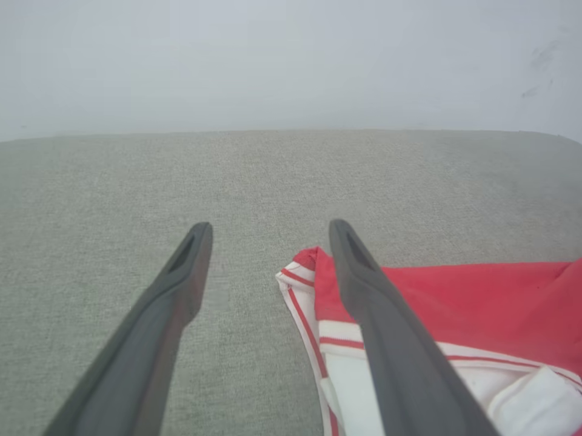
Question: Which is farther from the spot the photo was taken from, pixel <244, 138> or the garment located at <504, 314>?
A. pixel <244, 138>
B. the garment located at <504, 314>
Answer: A. pixel <244, 138>

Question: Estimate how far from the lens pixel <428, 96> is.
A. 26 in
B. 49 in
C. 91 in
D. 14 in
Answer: A. 26 in

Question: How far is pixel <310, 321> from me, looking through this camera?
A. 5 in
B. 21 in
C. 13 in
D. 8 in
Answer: D. 8 in

